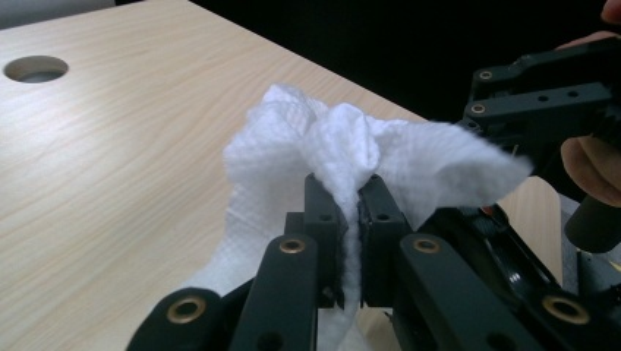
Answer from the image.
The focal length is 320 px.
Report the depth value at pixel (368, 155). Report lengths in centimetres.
Approximately 9.7 cm.

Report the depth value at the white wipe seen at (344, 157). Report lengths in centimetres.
Approximately 9.5 cm.

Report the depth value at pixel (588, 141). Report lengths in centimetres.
Approximately 13.7 cm.

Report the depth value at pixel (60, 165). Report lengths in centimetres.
Approximately 24.2 cm.

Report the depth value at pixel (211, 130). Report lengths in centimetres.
Approximately 30.4 cm.

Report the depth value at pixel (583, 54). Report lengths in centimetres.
Approximately 12.6 cm.

